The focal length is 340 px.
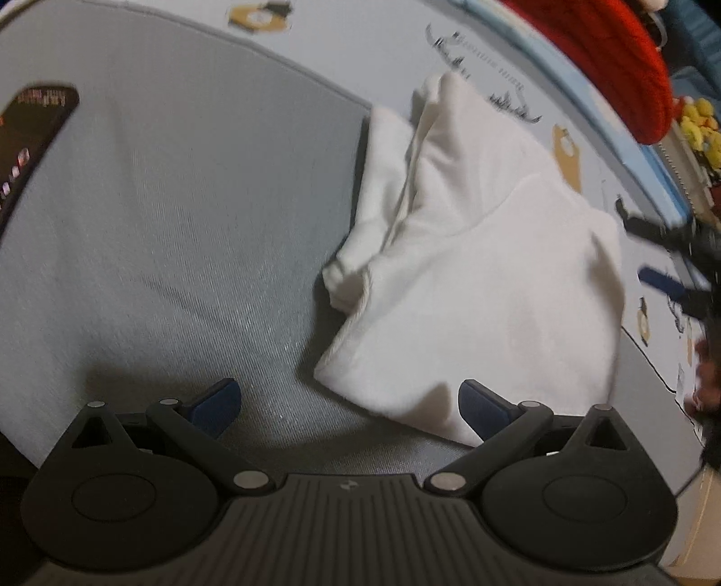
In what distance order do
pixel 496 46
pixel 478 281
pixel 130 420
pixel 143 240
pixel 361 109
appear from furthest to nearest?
pixel 496 46 → pixel 361 109 → pixel 478 281 → pixel 143 240 → pixel 130 420

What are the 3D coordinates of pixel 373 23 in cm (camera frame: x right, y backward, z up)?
(2.4, -26.7, 29.9)

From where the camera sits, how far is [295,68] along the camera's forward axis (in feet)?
0.71

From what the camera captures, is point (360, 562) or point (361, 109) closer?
point (360, 562)

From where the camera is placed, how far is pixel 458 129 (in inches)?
7.45

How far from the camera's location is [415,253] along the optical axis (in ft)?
0.55

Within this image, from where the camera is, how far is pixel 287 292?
0.598ft

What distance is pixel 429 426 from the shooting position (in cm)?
16.8

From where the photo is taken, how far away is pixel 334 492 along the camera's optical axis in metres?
0.06

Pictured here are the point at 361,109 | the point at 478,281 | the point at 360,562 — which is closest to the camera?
the point at 360,562

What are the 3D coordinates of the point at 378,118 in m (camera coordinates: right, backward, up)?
(0.019, -0.210, 0.129)

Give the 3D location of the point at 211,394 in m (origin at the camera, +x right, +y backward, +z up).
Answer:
(-0.052, -0.114, -0.034)

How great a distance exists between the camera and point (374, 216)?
19.2cm

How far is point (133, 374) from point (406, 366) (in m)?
0.14

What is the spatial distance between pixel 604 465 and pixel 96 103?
1.030ft

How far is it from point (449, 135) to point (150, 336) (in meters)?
0.21

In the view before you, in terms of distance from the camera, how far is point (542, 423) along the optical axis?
3.16 inches

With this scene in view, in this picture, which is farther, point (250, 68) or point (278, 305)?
point (250, 68)

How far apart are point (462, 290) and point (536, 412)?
99mm

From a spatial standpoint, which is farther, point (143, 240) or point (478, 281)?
point (478, 281)

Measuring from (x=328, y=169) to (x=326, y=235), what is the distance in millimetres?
48

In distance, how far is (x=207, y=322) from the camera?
16.3 cm

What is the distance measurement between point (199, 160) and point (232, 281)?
0.08 m
